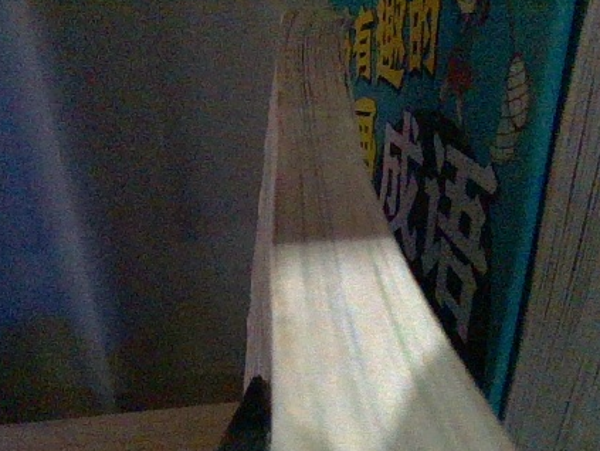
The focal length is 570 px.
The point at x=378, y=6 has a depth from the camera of 7in.
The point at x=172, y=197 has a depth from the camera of 16in.
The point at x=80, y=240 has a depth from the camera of 15in.
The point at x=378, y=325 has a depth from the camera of 3in.
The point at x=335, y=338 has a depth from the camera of 3in.
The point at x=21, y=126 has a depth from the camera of 14in.
